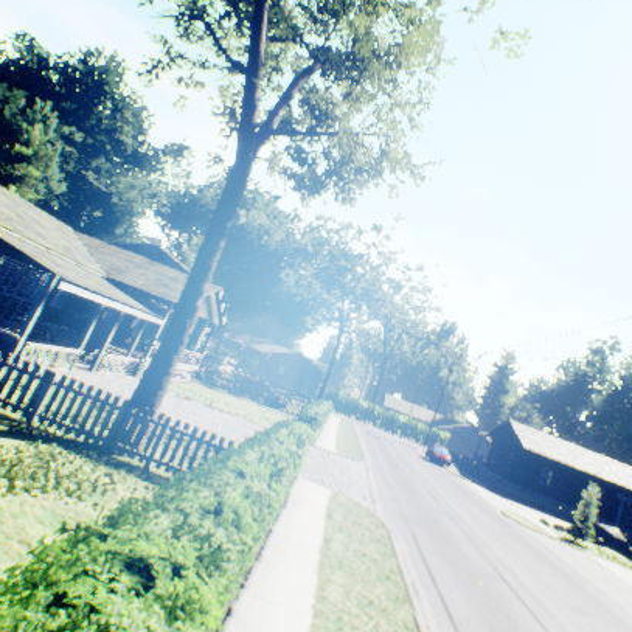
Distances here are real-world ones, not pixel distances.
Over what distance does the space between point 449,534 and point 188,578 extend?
15.9m

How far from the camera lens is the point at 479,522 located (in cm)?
2284

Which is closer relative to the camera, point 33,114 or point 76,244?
point 76,244

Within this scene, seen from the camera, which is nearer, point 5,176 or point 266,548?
point 266,548

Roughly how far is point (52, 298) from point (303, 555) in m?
22.5

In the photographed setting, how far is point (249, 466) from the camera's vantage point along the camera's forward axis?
26.6 feet

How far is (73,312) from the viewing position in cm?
3013

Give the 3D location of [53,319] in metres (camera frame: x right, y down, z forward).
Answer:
(-13.56, 0.03, 28.60)

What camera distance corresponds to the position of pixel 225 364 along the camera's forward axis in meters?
58.2

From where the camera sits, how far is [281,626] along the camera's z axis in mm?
7320

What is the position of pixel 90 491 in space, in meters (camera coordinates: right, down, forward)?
(-4.00, 3.16, 9.98)

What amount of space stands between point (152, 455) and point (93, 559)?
9484 mm

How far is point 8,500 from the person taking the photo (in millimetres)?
8623

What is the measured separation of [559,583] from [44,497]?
52.4 ft

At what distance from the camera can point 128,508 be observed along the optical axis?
4.65 meters

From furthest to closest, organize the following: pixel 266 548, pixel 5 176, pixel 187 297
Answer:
pixel 5 176, pixel 187 297, pixel 266 548

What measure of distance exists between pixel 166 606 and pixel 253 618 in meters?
4.56

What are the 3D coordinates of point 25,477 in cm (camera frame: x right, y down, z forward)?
(-490, 274, 958)

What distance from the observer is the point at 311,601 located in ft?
27.6

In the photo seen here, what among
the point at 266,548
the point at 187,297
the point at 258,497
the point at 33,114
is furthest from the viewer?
the point at 33,114

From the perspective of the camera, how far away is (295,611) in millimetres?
7917

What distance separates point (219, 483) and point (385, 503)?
1363 cm

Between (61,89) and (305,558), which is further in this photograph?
(61,89)
